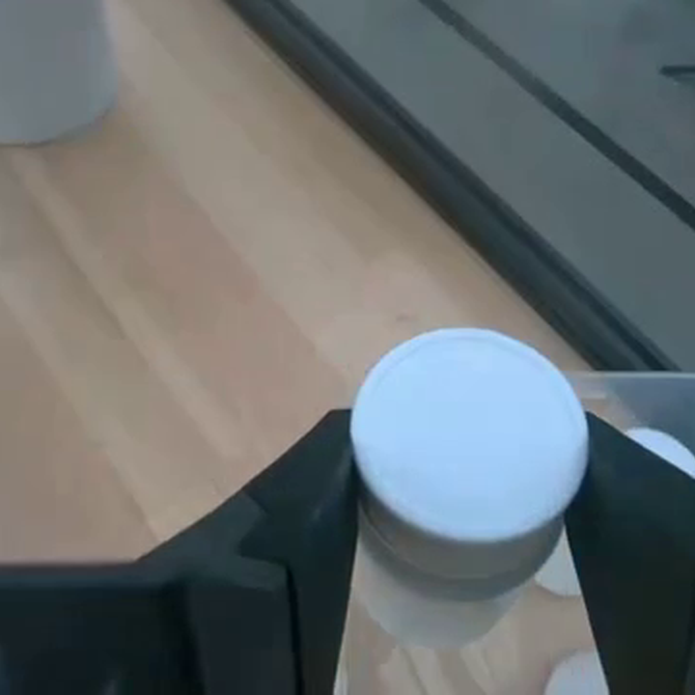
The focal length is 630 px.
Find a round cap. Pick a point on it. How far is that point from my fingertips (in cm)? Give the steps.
Where the fingertips would meet: pixel (455, 453), depth ≈ 10.9 cm
Round cap: pixel (470, 433), depth ≈ 9.1 cm
Forward = object depth - fingertip depth = 9.1 - 10.9 = -1.8 cm
Right of the fingertips ≈ 0.0 cm
Down from the fingertips ≈ -0.6 cm
Distance = √(forward² + right² + down²) = √((-1.8)² + 0.0² + (-0.6)²) = 1.9 cm
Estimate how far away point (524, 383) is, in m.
0.096
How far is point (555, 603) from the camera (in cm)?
23.9
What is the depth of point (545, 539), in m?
0.090
